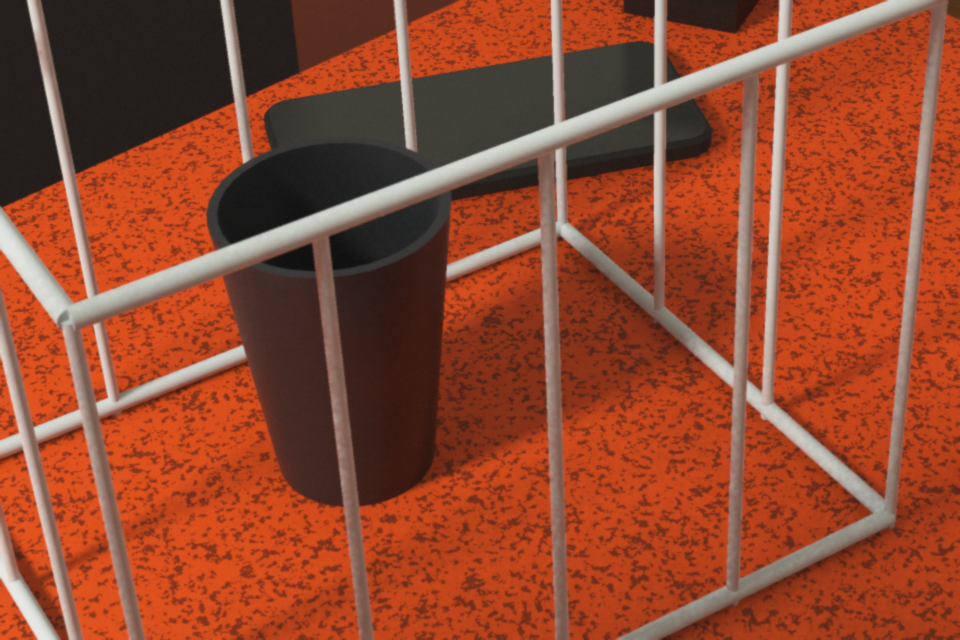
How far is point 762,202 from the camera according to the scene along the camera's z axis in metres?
0.73

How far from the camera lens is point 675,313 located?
27.03 inches

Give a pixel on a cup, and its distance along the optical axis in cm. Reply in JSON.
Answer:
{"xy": [369, 313], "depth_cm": 56.9}

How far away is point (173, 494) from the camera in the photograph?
62.9 centimetres

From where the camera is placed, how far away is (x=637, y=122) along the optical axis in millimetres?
763

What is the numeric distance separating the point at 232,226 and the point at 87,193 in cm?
17.8

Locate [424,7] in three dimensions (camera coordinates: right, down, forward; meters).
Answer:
(-0.061, -0.344, 2.322)

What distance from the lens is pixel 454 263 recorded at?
0.70 metres

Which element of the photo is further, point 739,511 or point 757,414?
point 757,414

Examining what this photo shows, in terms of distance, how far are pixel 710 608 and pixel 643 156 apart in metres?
0.22

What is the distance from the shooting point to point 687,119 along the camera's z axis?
0.76 metres

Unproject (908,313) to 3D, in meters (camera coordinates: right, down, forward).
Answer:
(0.113, -0.002, 0.555)

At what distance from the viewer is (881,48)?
0.81 metres

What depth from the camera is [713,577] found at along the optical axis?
591mm

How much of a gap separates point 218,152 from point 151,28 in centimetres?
45.1

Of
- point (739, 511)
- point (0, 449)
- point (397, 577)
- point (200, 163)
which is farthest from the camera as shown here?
point (200, 163)

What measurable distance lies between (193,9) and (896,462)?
2.376ft

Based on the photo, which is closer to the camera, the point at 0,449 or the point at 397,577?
the point at 397,577
